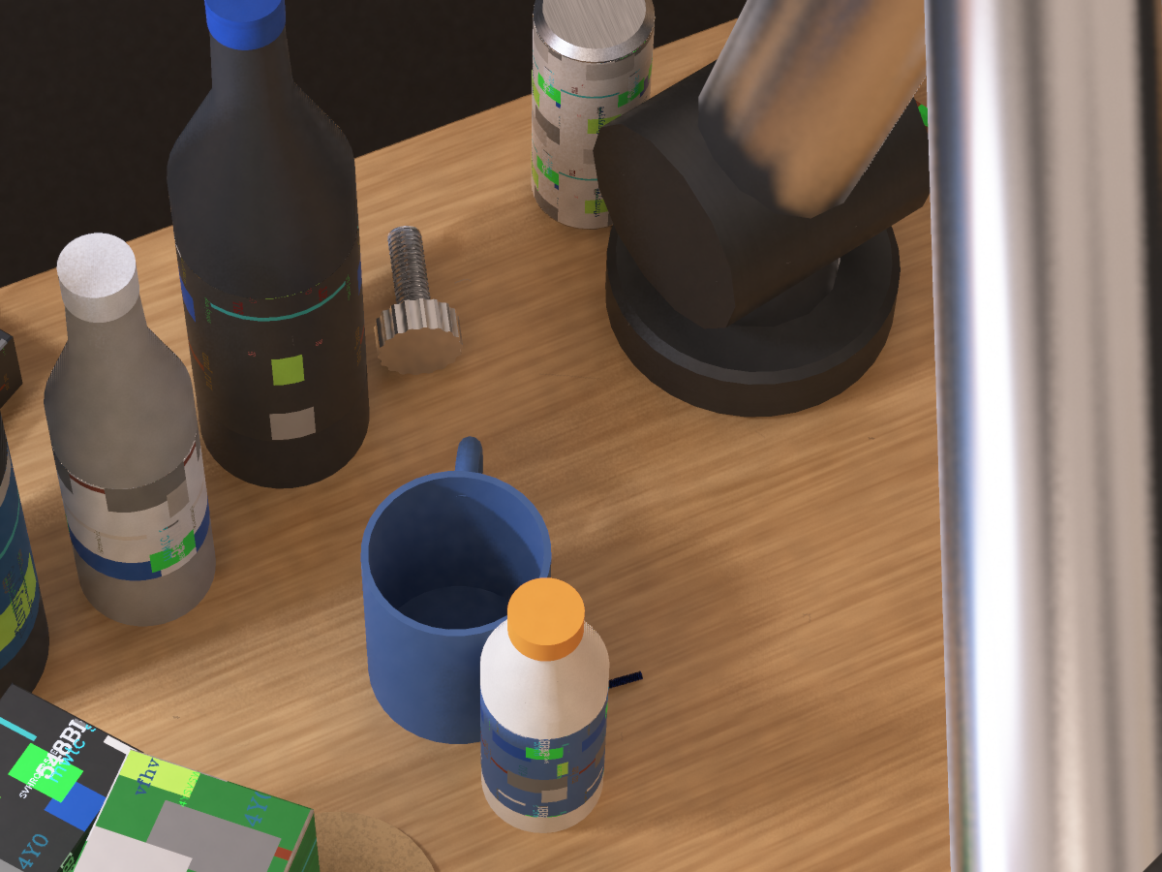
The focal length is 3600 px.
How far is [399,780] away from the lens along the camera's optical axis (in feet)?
4.98

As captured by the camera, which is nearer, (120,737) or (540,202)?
(120,737)

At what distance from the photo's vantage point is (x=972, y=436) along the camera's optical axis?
1.13m

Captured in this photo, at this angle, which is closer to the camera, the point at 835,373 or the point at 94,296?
the point at 94,296

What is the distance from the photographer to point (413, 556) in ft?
5.02

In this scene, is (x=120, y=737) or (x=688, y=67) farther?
(x=688, y=67)

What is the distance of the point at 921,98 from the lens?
1.71 metres

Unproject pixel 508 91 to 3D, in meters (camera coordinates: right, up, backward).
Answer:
(-0.046, 0.218, -2.282)

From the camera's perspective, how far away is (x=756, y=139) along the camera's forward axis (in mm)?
1462

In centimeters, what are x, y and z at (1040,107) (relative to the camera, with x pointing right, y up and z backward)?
(14.4, 10.3, -113.1)

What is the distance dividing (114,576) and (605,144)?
0.917 feet

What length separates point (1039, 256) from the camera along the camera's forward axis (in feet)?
3.69

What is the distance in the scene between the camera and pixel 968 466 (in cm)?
112.9

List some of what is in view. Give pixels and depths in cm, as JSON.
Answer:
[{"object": "bolt", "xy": [414, 316], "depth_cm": 159.6}, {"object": "bottle", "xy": [543, 710], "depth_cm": 141.7}]

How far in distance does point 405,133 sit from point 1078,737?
123.1 cm

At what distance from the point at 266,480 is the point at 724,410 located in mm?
206

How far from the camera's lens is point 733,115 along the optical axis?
1.47 meters

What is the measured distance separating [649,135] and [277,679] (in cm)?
28.1
